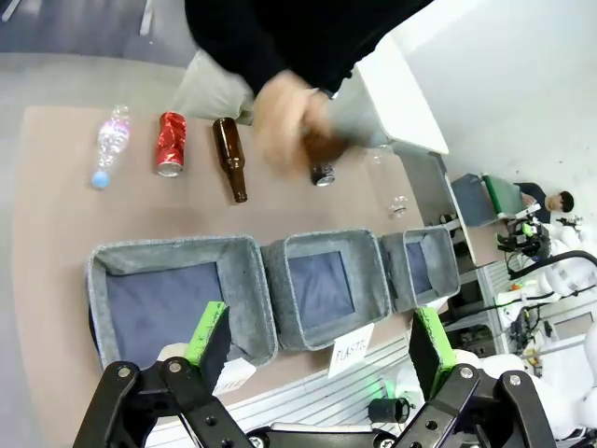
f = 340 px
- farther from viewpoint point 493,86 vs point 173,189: point 493,86
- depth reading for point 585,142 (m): 2.41
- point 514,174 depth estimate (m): 3.08
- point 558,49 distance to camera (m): 2.01
